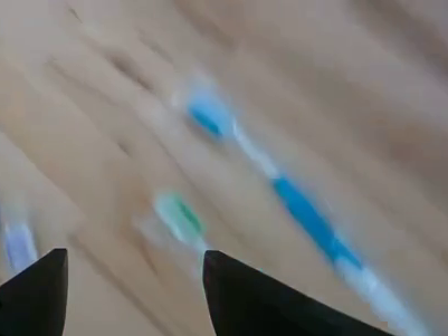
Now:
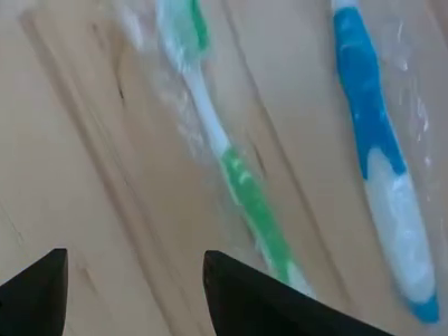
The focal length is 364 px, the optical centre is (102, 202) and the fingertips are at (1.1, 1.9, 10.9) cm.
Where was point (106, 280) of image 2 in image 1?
out of view
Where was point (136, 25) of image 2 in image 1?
[150, 227]
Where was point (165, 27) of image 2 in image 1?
[171, 223]
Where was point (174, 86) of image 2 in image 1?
[189, 256]
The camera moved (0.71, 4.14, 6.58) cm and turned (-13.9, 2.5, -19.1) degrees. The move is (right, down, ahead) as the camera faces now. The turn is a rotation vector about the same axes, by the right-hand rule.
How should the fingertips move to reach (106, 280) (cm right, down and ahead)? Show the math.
Same point in image 1: out of view, so can't triangulate
Depth by eye ≈ 16.5 cm
Right of the camera = (x - centre x) · depth / focal length = (106 - 102) · 16.5 / 364 = 0.2 cm
Down from the camera = (y - centre y) · depth / focal length = (280 - 202) · 16.5 / 364 = 3.5 cm
Offset = (right, down, depth) - fingertips = (0.2, 3.5, 16.5) - (1.1, 1.9, 10.9) = (-0.9, 1.6, 5.6) cm
Is that point where the fingertips would close? no
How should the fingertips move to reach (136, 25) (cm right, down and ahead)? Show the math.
Same point in image 1: (150, 227)
Lens distortion: small
Without the rotation = (150, 227) rotated by (13.9, -2.5, 19.1) degrees = (138, 152)
Shift in y = 152 - 25 = 127 px
Pixels from centre = 152 - 202 = -50 px
Depth = (focal length · move down - pixels from centre · move ahead) / shift = (364 · 4.14 - (-50) · 6.58) / 127 = (1506.96 - (-329)) / 127 = 1835.96 / 127 = 14.5 cm
Right of the camera = (x - centre x) · depth / focal length = (136 - 102) · 14.5 / 364 = 1.4 cm
Down from the camera = (y - centre y) · depth / focal length = (25 - 202) · 14.5 / 364 = -7.1 cm
Offset = (right, down, depth) - fingertips = (1.4, -7.1, 14.5) - (1.1, 1.9, 10.9) = (0.3, -9.0, 3.6) cm
Is that point where the fingertips would close? no
